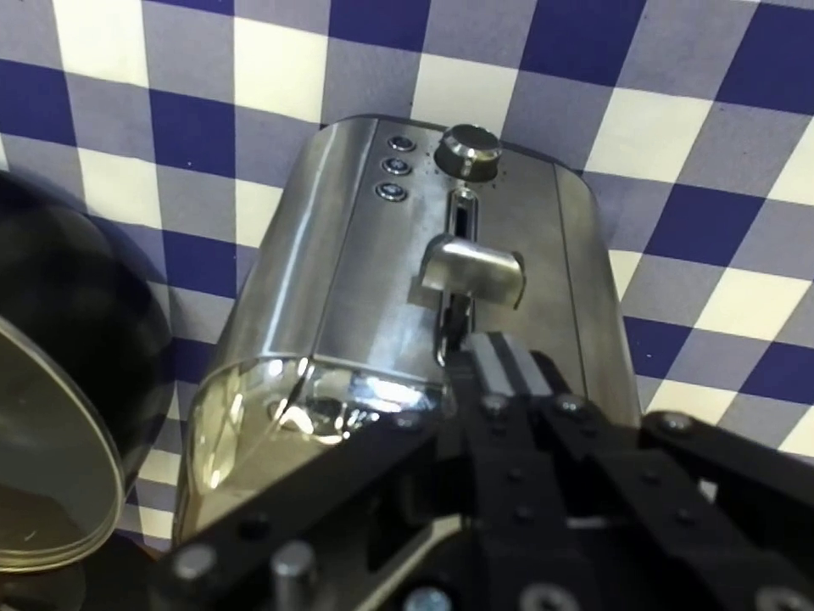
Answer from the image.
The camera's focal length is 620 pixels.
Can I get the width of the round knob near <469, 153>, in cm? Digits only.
2.5
